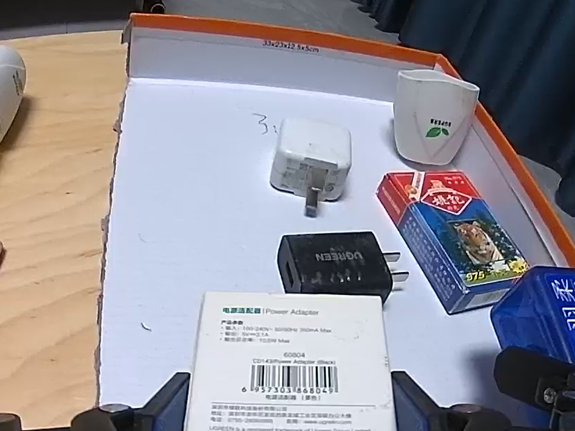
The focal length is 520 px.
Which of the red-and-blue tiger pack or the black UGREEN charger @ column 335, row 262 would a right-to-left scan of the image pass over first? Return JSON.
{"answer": "the red-and-blue tiger pack"}
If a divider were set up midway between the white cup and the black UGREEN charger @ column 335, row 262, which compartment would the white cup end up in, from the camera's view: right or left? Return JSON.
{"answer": "right"}
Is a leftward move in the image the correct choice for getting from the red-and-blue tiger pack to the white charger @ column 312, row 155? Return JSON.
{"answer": "yes"}
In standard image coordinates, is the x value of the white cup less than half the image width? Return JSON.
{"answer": "no"}
